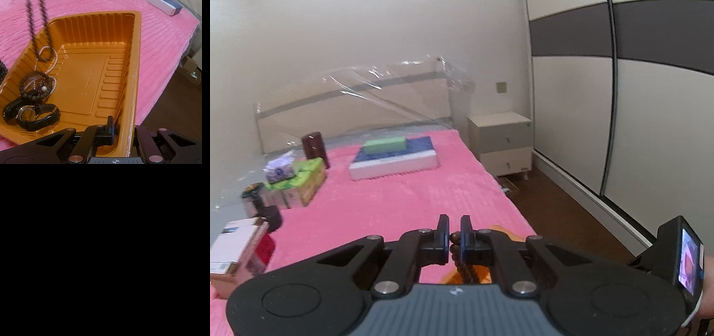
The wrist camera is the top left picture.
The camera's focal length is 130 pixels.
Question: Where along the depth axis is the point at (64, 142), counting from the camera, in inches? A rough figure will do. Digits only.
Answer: 3

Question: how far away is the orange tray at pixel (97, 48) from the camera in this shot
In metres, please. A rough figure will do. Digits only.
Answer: 0.28

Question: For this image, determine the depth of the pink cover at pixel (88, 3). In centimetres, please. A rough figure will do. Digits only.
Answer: 48

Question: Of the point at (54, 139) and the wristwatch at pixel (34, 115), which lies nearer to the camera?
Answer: point at (54, 139)

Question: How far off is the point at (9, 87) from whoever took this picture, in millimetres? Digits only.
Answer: 189

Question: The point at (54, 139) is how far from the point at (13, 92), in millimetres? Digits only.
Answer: 169

